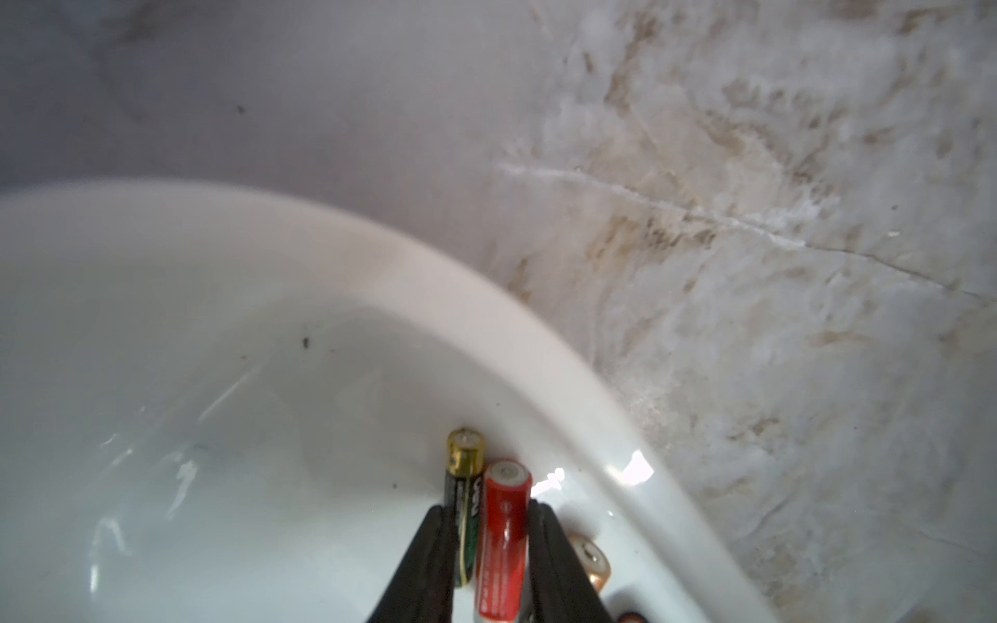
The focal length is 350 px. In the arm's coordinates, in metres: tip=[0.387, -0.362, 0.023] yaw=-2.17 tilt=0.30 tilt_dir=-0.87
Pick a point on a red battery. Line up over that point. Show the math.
Red battery: at (506, 551)
Spot straight below the gripper: (492, 522)
Offset right in the picture ≈ 0.003 m
Offset up in the picture ≈ -0.005 m
Picture right, in the arm's axes = (cos(yaw), sin(yaw)) = (cos(-2.17), sin(-2.17)) = (-0.564, -0.826)
Picture up, in the arm's axes = (-sin(yaw), cos(yaw)) = (0.826, -0.564)
Move = offset right × picture right + offset up × picture up = 0.003 × (-0.564, -0.826) + (-0.005) × (0.826, -0.564) = (-0.006, 0.000) m
Goal = tip + move = (0.387, -0.362) + (-0.006, 0.000) = (0.381, -0.362) m
Length of the move = √((-0.006)² + 0.000²) = 0.006 m
Already lined up (within 0.02 m)? 0.006 < 0.02, so yes
